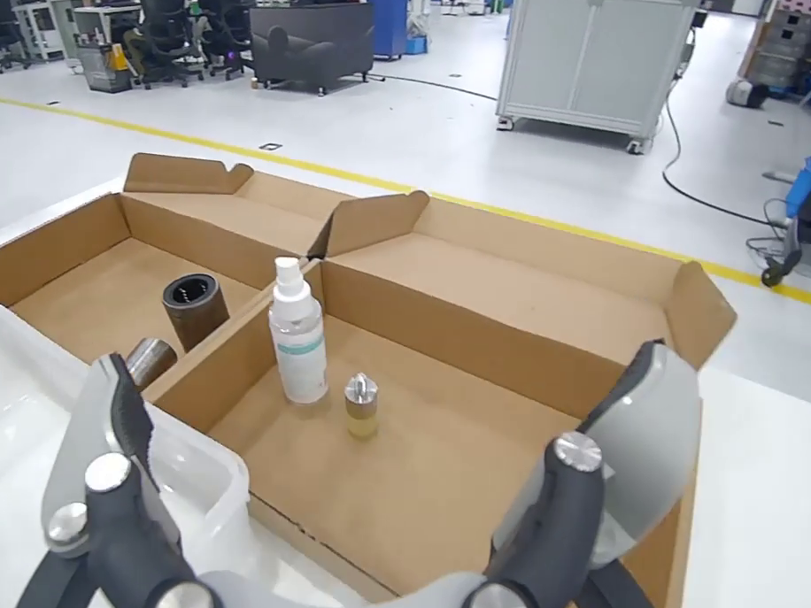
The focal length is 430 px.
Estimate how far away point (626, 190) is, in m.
1.908
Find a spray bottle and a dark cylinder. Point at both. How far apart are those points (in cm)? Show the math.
Spray bottle: pixel (297, 345), depth ≈ 31.3 cm
Dark cylinder: pixel (196, 311), depth ≈ 36.6 cm
Difference in the image plane ≈ 10.0 cm
Depth difference = 36.6 - 31.3 = 5.3 cm
Total distance = √(difference in the image plane² + depth difference²) = √(10.0² + 5.3²) = 11.3 cm
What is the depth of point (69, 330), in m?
0.441
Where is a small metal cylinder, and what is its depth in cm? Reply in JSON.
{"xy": [150, 359], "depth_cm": 35.4}
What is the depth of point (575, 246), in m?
0.494
